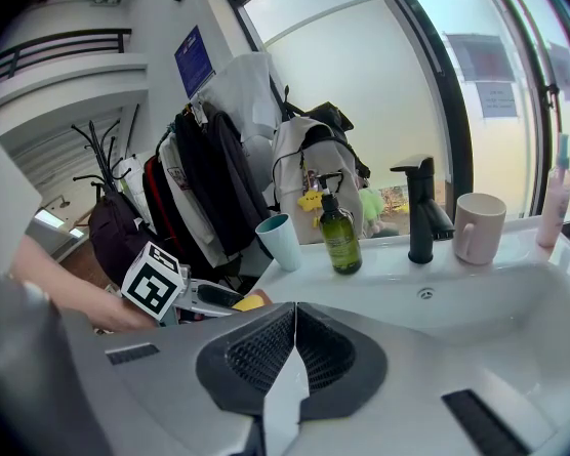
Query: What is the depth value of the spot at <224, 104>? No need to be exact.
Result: approx. 57 cm
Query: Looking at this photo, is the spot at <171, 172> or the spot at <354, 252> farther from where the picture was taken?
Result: the spot at <171, 172>
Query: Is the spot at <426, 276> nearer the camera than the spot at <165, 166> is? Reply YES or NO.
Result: YES
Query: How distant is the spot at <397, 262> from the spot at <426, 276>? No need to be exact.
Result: approx. 6 cm
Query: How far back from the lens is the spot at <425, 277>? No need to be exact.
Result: approx. 19 cm
